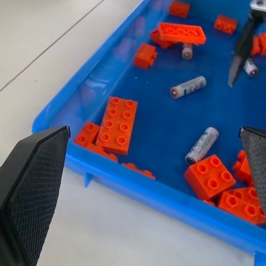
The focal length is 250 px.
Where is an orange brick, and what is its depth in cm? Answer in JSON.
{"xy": [212, 175], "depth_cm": 20.8}
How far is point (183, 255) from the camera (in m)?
0.190
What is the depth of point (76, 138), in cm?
21.9
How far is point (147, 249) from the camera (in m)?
0.190
